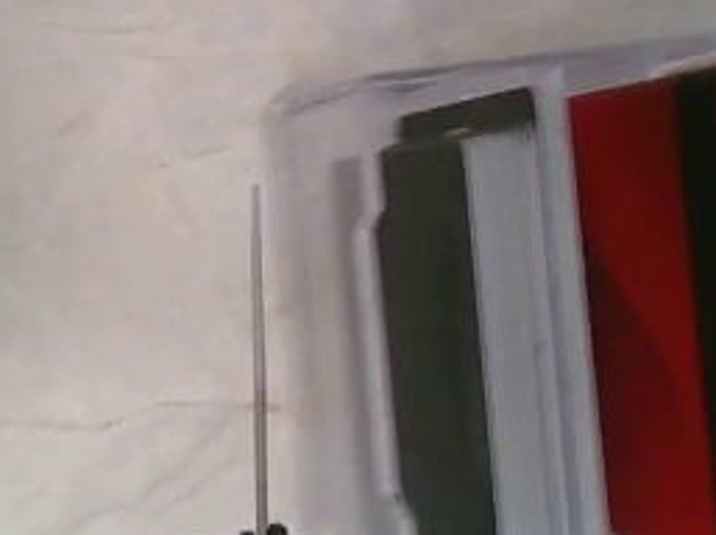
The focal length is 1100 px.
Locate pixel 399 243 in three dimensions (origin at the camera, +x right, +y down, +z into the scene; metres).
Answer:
(0.007, -0.004, 0.197)

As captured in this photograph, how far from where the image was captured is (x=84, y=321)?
9.41 inches

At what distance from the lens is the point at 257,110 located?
238 millimetres

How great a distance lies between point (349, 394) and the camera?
24.3 centimetres

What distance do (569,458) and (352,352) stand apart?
67 mm

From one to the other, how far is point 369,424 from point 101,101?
91 millimetres

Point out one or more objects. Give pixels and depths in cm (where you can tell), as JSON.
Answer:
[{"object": "thin credit card", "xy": [260, 358], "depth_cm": 23.9}, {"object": "clear slotted rack", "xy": [321, 330]}]

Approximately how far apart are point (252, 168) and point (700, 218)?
0.096 metres

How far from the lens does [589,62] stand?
0.240 meters

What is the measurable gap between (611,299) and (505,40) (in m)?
0.068

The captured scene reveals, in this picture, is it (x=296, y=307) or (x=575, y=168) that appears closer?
(x=575, y=168)

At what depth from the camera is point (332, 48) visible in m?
0.238

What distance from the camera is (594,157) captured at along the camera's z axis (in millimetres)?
202

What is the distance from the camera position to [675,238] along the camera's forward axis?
189 millimetres

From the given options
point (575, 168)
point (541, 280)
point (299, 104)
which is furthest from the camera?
point (299, 104)

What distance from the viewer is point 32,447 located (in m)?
0.240

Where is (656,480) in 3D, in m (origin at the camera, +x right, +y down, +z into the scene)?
(0.051, 0.037, 0.199)

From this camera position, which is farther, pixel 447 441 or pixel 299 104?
pixel 299 104
